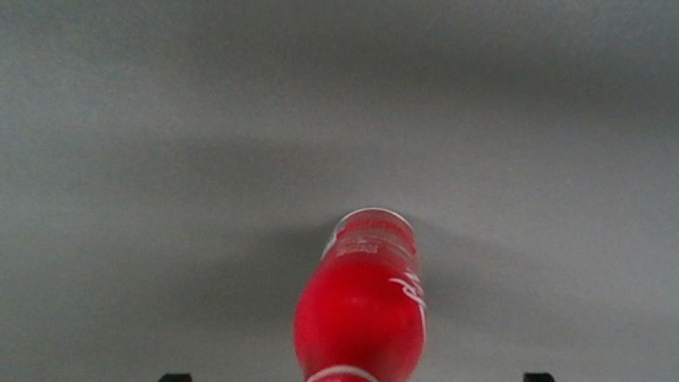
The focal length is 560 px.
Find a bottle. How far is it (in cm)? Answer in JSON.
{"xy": [359, 326], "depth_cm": 17.9}
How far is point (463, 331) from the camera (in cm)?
33.0
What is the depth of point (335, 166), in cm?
31.5
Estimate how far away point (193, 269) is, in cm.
32.6
